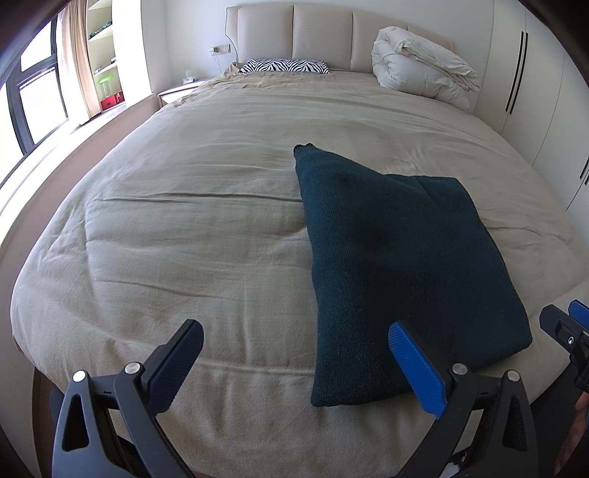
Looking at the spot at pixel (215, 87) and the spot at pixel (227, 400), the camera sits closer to the spot at pixel (227, 400).
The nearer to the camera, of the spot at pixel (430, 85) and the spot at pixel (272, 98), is the spot at pixel (272, 98).
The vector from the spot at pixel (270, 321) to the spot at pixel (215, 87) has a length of 1097 mm.
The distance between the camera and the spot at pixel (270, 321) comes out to 178 mm.
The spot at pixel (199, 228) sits 237 mm from the camera.
